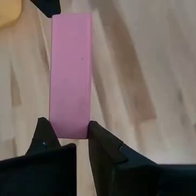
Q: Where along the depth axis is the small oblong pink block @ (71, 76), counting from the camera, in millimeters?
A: 104 millimeters
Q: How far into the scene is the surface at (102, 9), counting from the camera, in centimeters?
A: 34.4 centimeters
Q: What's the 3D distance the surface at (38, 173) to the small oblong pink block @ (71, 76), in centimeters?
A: 6.6 centimeters
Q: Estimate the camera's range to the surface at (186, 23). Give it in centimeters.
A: 29.6 centimeters
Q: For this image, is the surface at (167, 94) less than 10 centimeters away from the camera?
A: No
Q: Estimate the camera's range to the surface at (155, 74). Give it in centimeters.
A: 30.5 centimeters
